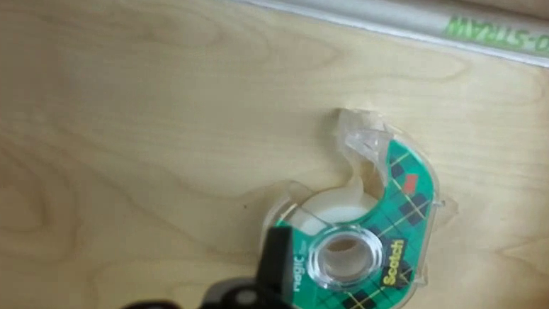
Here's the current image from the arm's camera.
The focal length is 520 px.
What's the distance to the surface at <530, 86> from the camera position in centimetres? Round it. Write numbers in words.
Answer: Twenty-two centimetres
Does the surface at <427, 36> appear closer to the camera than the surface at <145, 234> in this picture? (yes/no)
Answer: Yes
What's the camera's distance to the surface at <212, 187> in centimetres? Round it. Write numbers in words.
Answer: Twenty-four centimetres
